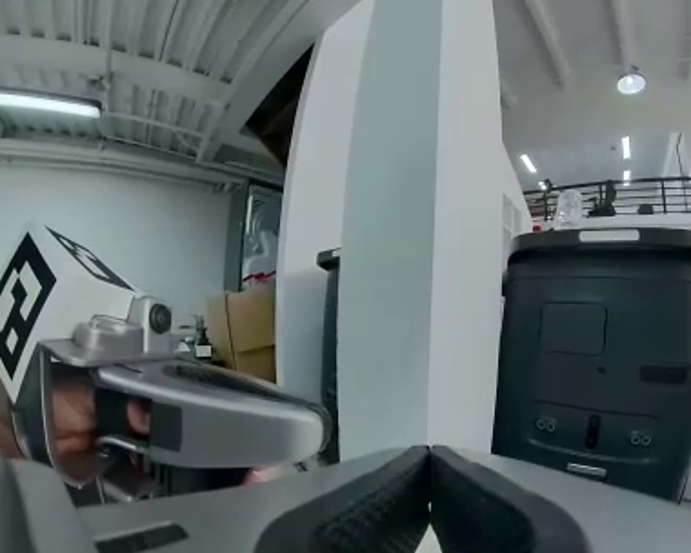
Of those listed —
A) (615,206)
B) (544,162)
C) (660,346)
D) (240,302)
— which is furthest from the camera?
(544,162)

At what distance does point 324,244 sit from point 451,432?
3.672ft

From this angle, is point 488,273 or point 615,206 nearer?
point 488,273

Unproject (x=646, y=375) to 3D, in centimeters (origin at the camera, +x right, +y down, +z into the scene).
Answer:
(61.7, 20.1, 32.6)

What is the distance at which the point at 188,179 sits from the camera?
11.537 ft

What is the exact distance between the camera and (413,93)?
0.398 meters

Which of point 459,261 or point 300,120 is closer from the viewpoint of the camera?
point 459,261

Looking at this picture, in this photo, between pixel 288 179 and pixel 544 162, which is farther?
pixel 544 162

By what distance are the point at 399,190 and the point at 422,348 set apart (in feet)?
0.763

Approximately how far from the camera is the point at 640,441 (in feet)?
0.993

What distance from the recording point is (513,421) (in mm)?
544

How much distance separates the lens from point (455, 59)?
1.279 ft

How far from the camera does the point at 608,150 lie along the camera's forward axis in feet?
11.885

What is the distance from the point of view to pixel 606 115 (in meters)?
3.274

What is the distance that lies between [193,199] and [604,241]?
4209mm

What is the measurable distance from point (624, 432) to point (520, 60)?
5.603 m

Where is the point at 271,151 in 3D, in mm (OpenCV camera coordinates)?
(-754, -1209, 2707)

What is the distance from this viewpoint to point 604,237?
396 millimetres

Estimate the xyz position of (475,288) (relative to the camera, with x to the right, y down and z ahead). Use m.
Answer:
(0.207, 0.017, 0.408)

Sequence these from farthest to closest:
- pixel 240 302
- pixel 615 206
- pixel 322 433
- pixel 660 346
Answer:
pixel 615 206 > pixel 240 302 > pixel 660 346 > pixel 322 433

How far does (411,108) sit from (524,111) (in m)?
6.017

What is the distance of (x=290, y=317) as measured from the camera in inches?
49.89

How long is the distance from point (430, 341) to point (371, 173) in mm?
292
